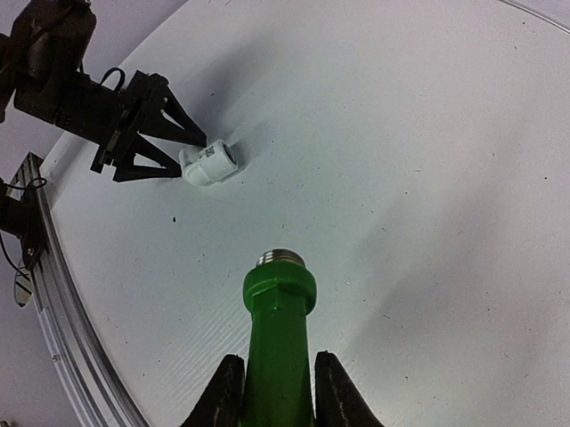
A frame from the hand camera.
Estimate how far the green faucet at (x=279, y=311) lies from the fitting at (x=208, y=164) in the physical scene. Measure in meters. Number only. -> 0.229
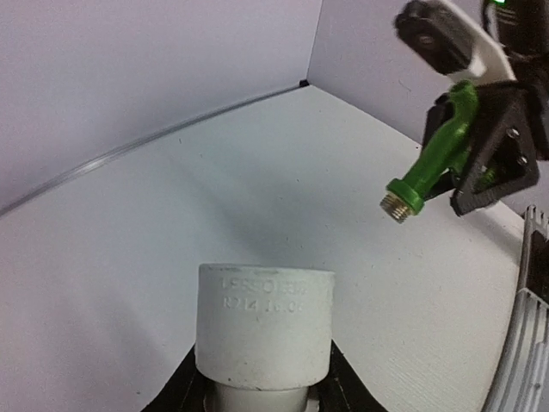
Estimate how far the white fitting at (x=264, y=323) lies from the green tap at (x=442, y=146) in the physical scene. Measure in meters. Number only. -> 0.162
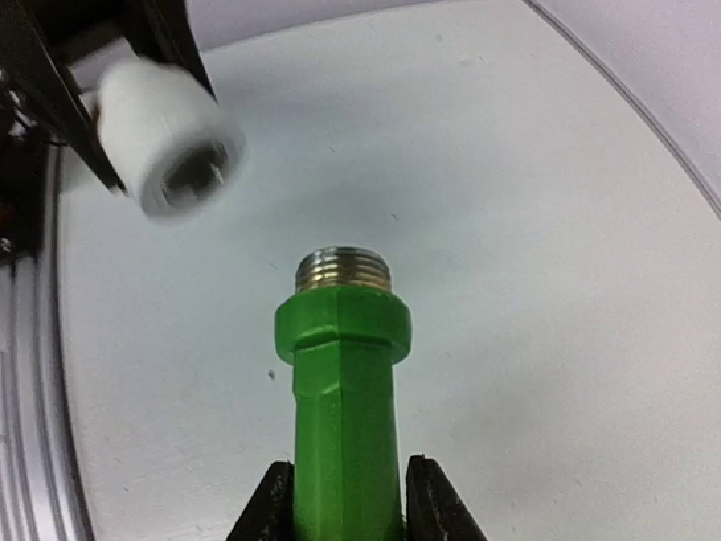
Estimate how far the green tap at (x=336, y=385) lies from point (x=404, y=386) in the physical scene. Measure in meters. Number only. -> 0.274
